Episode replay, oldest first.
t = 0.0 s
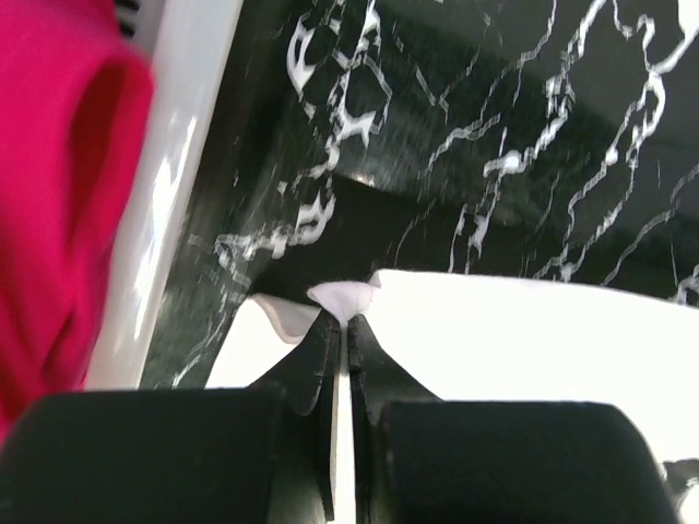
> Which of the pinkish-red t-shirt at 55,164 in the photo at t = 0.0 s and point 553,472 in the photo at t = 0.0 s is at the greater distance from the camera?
From the camera's viewpoint, the farther of the pinkish-red t-shirt at 55,164 in the photo at t = 0.0 s and point 553,472 in the photo at t = 0.0 s is the pinkish-red t-shirt at 55,164 in the photo at t = 0.0 s.
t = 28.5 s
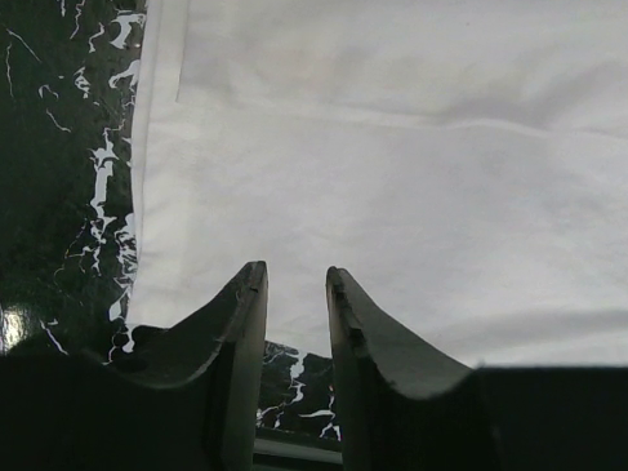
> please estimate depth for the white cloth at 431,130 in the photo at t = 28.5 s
The distance between the lens and the white cloth at 431,130 in the photo at t = 28.5 s is 22.5cm.
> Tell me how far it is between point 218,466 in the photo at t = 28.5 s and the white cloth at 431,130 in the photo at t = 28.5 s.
Point 218,466 in the photo at t = 28.5 s and the white cloth at 431,130 in the photo at t = 28.5 s sit about 18.3cm from each other.
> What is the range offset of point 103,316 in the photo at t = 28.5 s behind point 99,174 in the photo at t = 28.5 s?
Compared with point 99,174 in the photo at t = 28.5 s, point 103,316 in the photo at t = 28.5 s is farther from the lens by 5.4cm.
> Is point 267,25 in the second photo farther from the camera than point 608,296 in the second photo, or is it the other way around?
Between point 267,25 in the second photo and point 608,296 in the second photo, the object deeper in the scene is point 608,296 in the second photo.
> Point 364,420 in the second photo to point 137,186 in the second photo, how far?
Taking depth into account, point 364,420 in the second photo and point 137,186 in the second photo are 19.9cm apart.
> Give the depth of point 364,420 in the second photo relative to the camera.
Seen from the camera, point 364,420 in the second photo lies at a depth of 7.7cm.
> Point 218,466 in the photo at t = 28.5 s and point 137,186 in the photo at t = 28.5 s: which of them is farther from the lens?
Out of point 218,466 in the photo at t = 28.5 s and point 137,186 in the photo at t = 28.5 s, the one further from the camera is point 137,186 in the photo at t = 28.5 s.
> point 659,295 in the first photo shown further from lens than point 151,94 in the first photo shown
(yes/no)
Yes.
